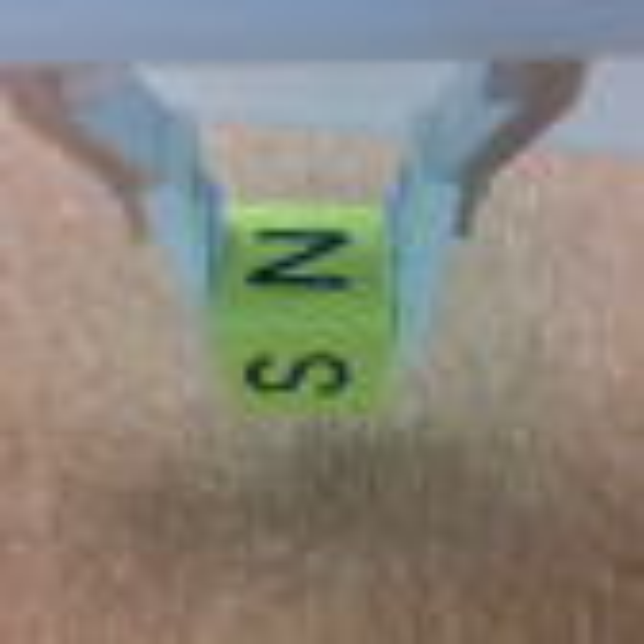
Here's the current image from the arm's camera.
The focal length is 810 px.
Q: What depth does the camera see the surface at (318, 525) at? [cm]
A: 22.8 centimeters
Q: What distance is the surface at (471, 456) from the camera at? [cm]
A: 24.5 centimeters
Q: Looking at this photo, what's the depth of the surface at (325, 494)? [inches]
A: 9.2 inches
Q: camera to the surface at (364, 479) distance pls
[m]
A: 0.238 meters
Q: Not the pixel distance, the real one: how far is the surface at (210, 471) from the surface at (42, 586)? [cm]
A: 5.3 centimeters
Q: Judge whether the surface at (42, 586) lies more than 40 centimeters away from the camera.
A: no
